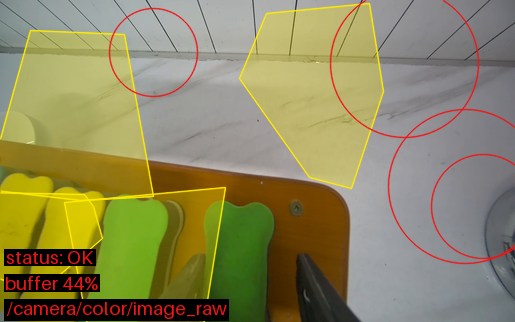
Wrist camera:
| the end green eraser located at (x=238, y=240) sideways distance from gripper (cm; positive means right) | -0.7 |
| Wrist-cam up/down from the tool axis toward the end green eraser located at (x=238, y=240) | up |
